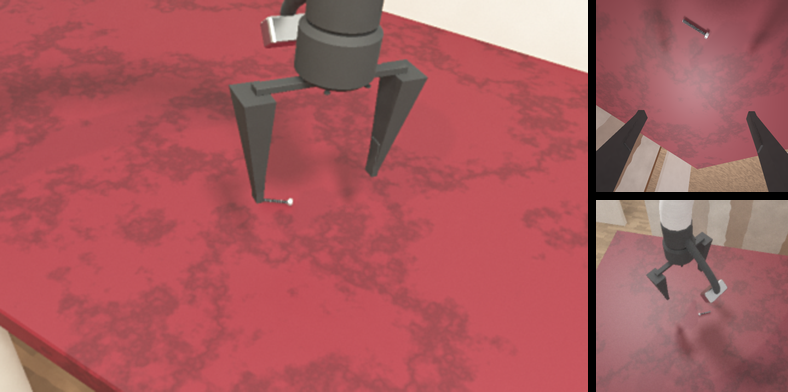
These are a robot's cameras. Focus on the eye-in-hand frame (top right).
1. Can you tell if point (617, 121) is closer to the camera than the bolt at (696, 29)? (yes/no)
no
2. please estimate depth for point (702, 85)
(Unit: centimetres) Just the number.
19.0
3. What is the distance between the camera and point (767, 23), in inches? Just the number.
5.0
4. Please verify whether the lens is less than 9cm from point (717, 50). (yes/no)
no
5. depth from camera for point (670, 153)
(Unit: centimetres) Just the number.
135.3
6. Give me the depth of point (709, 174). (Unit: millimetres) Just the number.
2466
